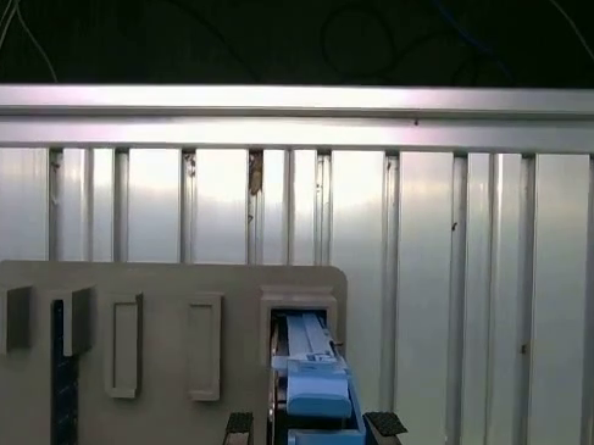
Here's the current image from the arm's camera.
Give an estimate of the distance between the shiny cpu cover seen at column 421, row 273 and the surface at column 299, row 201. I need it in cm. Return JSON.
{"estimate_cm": null}
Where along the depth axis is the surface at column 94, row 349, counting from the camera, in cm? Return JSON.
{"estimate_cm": 27.1}
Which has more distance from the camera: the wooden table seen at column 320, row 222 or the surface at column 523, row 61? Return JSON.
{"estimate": null}
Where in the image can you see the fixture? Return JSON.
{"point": [161, 302]}
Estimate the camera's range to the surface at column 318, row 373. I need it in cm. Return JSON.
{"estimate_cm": 13.8}
